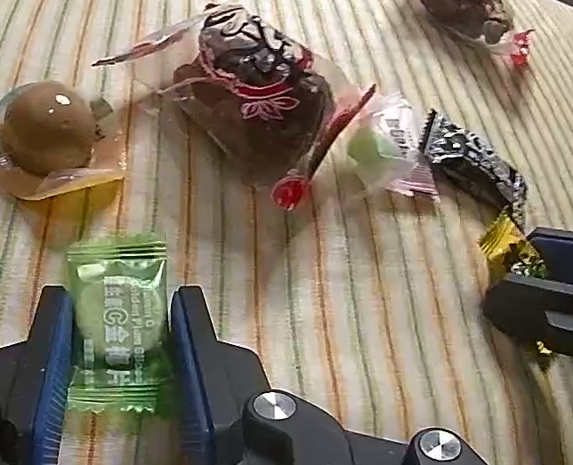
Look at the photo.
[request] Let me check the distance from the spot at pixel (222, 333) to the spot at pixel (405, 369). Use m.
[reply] about 0.051 m
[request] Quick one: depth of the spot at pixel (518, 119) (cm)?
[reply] about 23.0 cm
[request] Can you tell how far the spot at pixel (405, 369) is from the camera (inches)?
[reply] about 5.7 in
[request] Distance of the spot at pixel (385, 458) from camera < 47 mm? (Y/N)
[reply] N
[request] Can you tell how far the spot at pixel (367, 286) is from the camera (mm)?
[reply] about 155 mm
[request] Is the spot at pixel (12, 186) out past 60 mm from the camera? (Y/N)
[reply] Y
